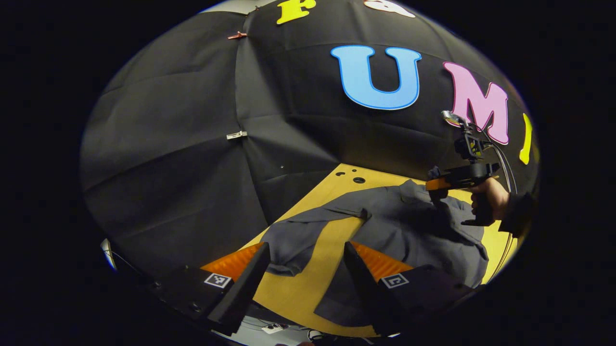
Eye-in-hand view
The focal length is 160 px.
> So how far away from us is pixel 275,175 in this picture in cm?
80.7cm
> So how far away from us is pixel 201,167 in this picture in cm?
53.8cm
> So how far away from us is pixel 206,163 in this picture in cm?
55.3cm
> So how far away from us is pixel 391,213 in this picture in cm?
41.8cm
